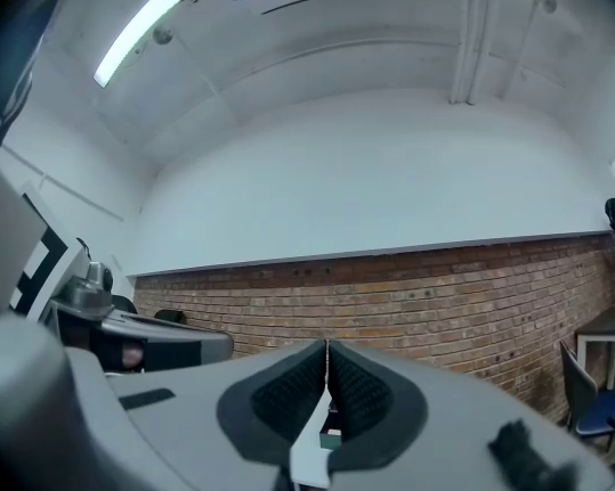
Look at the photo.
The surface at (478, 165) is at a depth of 29.1 inches.
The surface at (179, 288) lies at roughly 53.8 inches from the camera.
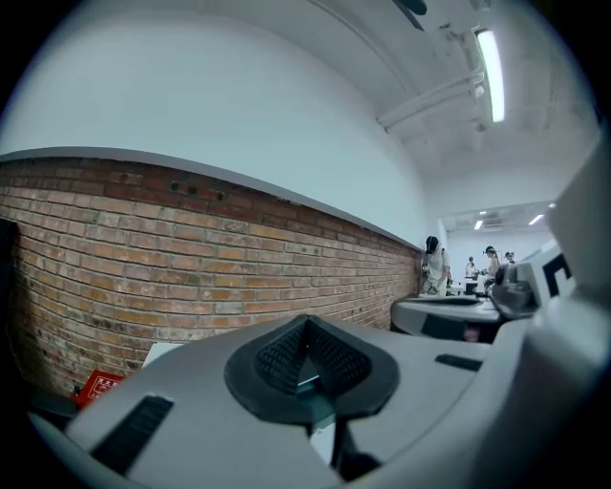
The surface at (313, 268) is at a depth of 31.7 inches.
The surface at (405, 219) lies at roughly 55.1 inches from the camera.
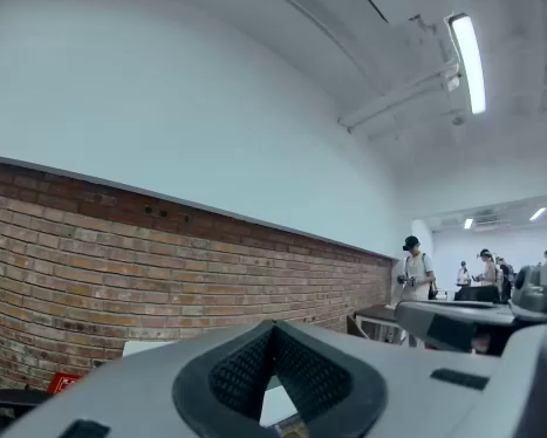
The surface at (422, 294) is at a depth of 78.1 inches.
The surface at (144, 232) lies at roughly 28.6 inches from the camera.
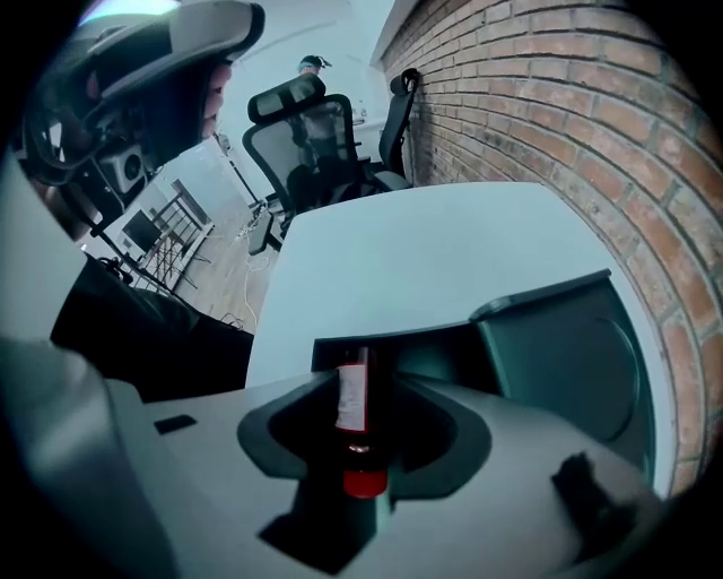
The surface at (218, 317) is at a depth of 56.6 inches.
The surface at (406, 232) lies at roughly 9.4 inches from the camera.
